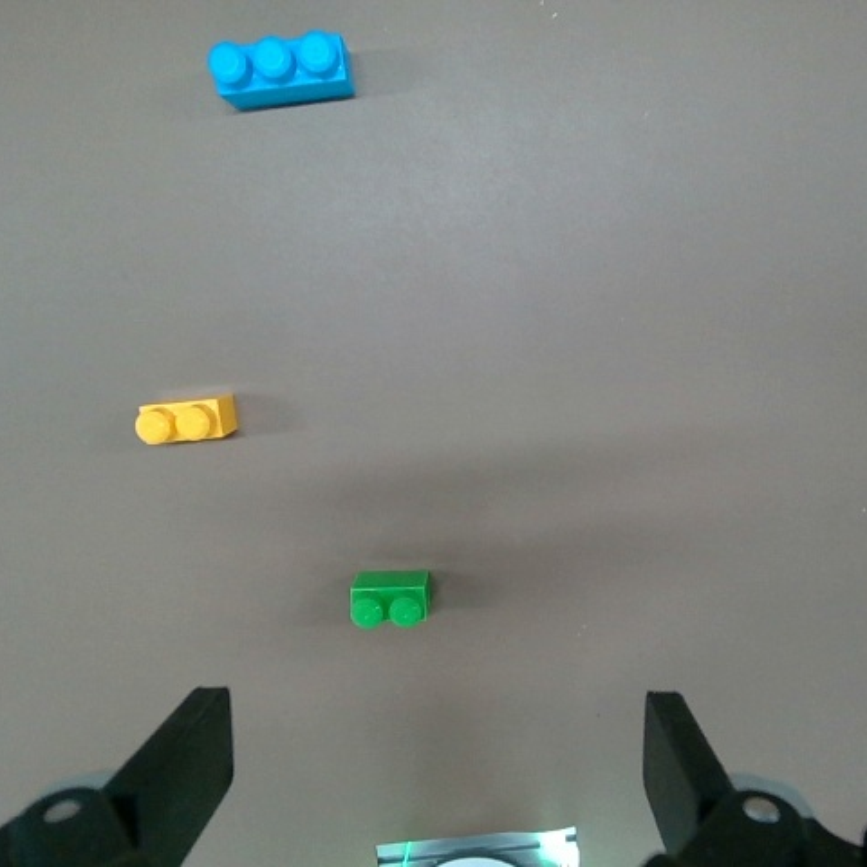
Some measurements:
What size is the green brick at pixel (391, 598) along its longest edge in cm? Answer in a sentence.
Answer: End to end, the green brick at pixel (391, 598) spans about 6.6 cm.
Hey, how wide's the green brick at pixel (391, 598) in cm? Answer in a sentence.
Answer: The real-world width of the green brick at pixel (391, 598) is close to 4.5 cm.
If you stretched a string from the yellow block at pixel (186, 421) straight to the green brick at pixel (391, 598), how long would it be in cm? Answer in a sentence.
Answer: A straight line from the yellow block at pixel (186, 421) to the green brick at pixel (391, 598) would be 21.3 cm long.
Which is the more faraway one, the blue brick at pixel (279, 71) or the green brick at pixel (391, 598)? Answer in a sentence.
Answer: Between the blue brick at pixel (279, 71) and the green brick at pixel (391, 598), the more distant from the lens is the green brick.
